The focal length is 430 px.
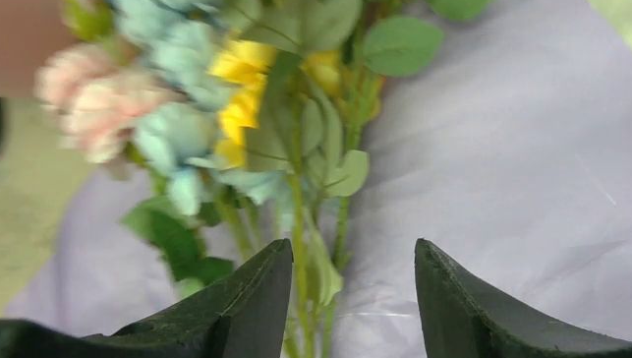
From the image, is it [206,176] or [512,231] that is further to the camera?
[206,176]

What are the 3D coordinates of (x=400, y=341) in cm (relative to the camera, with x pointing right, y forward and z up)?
(5.6, 27.3, -10.7)

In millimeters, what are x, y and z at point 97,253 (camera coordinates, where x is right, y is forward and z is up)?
(-195, 398, -67)

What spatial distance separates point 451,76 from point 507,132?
0.150ft

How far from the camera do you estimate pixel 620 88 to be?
0.207 metres

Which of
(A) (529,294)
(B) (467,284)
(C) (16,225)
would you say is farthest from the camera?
(C) (16,225)

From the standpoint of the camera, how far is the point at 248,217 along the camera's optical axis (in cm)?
29.4

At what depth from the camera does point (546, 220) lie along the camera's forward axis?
0.748 ft

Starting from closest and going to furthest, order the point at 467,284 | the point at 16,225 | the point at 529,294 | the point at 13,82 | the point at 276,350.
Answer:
the point at 467,284 < the point at 276,350 < the point at 529,294 < the point at 13,82 < the point at 16,225

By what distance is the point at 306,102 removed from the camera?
0.781ft

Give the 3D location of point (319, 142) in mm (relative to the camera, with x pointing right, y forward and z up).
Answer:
(3, 247, 21)

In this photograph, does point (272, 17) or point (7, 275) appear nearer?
point (272, 17)

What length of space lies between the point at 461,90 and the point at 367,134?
6.3 centimetres

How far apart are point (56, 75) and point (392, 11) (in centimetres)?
22.4

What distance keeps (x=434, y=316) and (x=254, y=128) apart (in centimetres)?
15.7

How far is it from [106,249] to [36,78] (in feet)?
0.492

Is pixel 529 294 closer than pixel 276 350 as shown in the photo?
No

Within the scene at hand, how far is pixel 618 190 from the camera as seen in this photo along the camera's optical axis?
0.211m

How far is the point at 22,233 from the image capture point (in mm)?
445

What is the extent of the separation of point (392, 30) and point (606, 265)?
170 mm

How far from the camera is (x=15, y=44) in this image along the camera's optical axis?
33.0cm

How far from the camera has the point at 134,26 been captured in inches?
11.39

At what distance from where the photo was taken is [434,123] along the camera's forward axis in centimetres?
25.1
